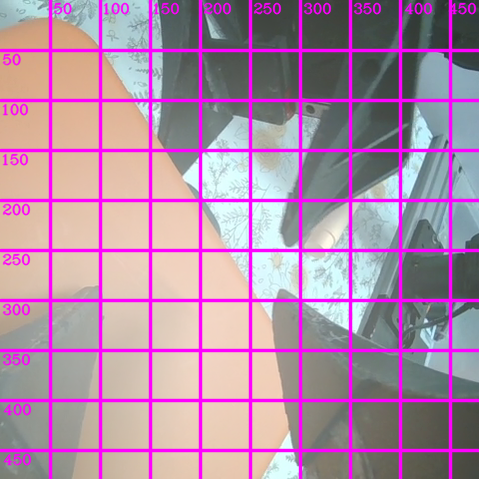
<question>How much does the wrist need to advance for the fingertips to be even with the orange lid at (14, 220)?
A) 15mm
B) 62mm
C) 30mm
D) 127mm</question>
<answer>A</answer>
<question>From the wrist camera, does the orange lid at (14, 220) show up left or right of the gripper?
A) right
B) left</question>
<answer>B</answer>
